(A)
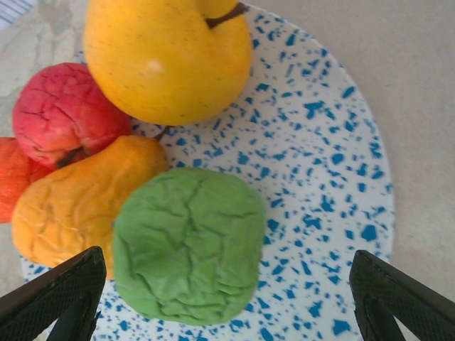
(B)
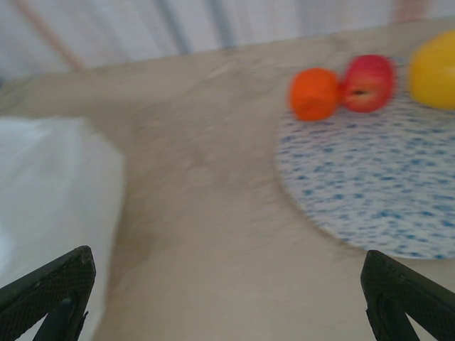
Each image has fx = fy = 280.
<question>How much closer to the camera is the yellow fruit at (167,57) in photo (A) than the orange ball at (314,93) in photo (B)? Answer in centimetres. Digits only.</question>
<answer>20.6</answer>
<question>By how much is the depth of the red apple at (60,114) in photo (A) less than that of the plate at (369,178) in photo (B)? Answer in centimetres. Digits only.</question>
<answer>15.6</answer>
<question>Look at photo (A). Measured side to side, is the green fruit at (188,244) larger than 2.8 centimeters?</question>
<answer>yes</answer>
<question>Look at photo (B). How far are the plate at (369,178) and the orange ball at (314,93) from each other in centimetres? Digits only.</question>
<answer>11.0</answer>
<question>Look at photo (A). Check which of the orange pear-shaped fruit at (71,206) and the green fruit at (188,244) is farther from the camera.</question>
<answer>orange pear-shaped fruit</answer>
